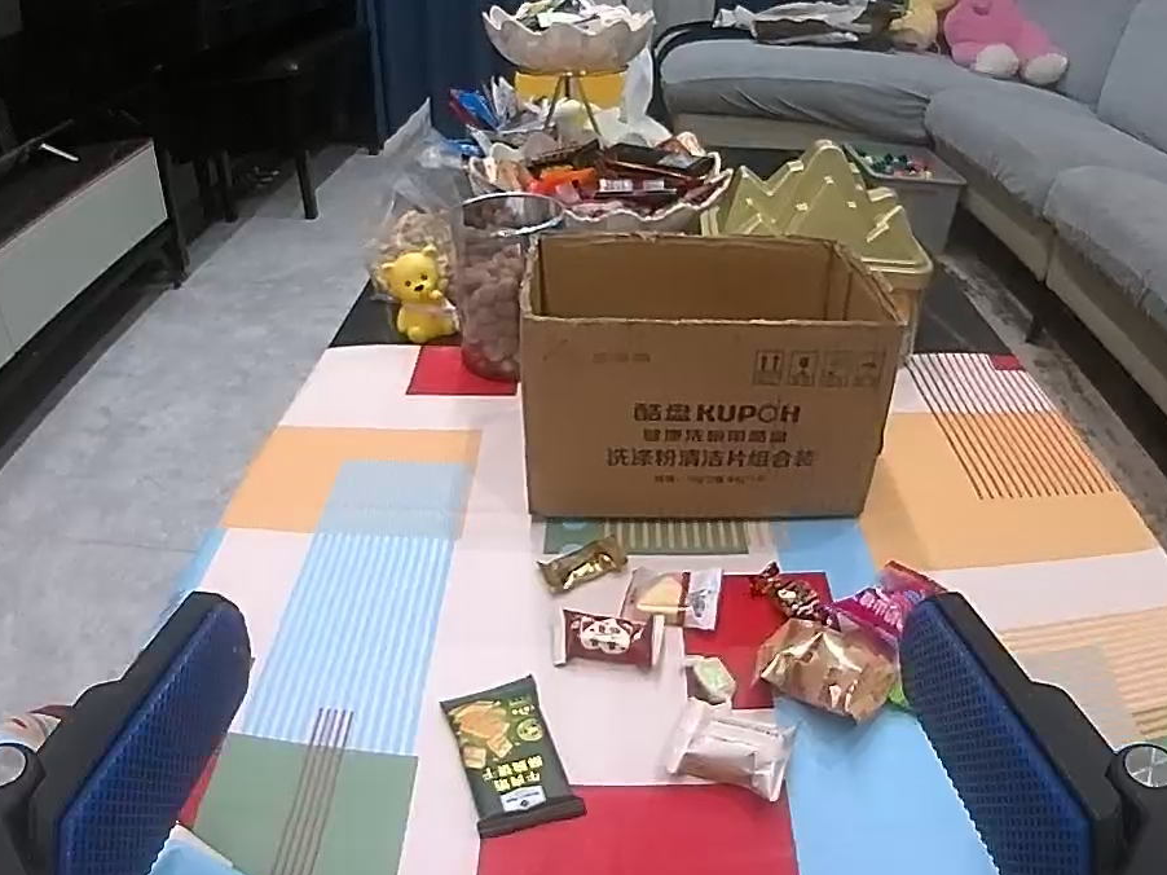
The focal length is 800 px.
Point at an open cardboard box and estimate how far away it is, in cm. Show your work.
Location: (705, 387)
Edge pixels: (519, 374), (895, 380)
Size in pixels = sqrt((895 - 519)**2 + (380 - 374)**2) = 376 px
Real size ~ 23.1 cm
Distance = focal length * real size / size in pixels = 800 * 23.1 / 376 = 49.1 cm
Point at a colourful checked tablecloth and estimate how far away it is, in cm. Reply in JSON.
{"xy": [378, 607], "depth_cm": 46.6}
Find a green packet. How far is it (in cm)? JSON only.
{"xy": [514, 756], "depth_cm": 36.6}
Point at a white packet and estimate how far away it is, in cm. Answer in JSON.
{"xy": [731, 746], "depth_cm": 35.1}
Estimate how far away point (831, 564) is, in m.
0.491
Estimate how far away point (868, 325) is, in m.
0.449
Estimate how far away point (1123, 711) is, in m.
0.362
